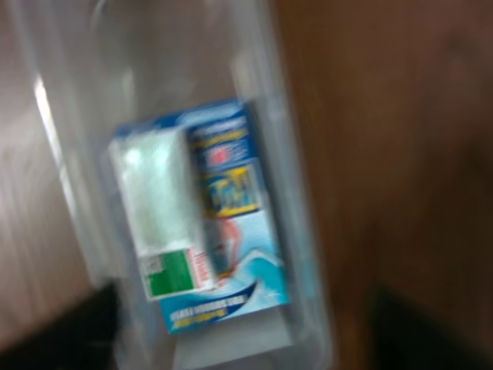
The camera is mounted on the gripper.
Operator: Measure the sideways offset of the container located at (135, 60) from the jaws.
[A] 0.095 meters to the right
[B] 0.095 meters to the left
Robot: B
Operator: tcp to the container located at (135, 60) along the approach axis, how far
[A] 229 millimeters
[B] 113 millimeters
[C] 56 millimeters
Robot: A
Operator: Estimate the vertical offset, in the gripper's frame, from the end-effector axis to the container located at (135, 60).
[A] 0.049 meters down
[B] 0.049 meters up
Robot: B
